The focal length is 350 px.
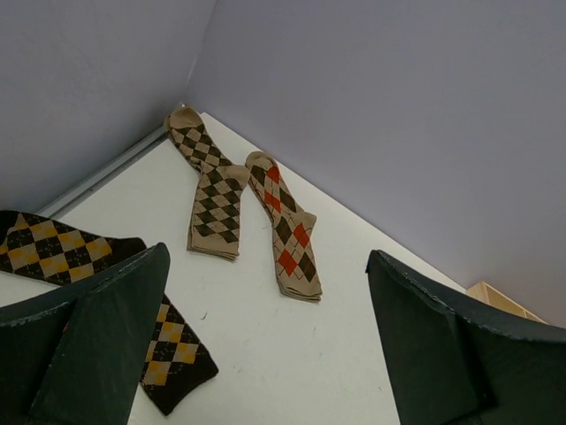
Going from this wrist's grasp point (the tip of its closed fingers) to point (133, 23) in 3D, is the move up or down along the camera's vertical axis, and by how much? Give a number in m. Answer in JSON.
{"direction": "up", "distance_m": 0.252}

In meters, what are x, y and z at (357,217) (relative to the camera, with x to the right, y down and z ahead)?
(0.163, 0.006, 0.745)

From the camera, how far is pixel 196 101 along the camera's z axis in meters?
0.717

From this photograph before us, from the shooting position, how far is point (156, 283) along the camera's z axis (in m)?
0.135

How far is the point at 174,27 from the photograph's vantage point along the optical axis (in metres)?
0.513

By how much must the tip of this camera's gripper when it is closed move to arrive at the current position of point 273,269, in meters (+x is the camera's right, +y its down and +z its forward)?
(-0.007, 0.068, 0.396)

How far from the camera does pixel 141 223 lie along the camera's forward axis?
1.593 ft

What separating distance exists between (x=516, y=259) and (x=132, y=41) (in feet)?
2.566

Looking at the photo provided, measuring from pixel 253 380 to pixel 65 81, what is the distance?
0.405 m

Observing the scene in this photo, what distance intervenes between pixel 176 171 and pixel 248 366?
12.98 inches

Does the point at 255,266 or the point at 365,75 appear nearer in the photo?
the point at 255,266

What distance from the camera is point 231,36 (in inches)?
24.30

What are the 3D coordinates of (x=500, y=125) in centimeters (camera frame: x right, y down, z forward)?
(35.9, -14.6, 56.1)

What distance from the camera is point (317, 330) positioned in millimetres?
511

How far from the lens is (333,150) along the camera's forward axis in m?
0.684

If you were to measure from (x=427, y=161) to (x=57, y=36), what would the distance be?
1.898 ft

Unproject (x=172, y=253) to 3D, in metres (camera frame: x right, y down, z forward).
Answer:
(-0.151, 0.054, 0.479)

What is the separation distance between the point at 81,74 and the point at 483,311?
45.1 centimetres

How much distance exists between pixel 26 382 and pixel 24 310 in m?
0.017

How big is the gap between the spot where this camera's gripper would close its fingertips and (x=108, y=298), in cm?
6.8

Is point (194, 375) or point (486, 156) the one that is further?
point (486, 156)

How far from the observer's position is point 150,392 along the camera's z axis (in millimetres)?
356

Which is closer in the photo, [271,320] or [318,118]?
[271,320]

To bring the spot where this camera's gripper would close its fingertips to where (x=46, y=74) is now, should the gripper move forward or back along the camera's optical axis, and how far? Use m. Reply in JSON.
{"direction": "forward", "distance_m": 0.194}

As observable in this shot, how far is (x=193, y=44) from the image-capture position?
60.8cm

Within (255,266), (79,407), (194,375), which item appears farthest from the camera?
(255,266)

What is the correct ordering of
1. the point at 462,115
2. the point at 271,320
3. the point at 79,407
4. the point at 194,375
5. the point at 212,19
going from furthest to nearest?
the point at 212,19 > the point at 462,115 > the point at 271,320 > the point at 194,375 > the point at 79,407
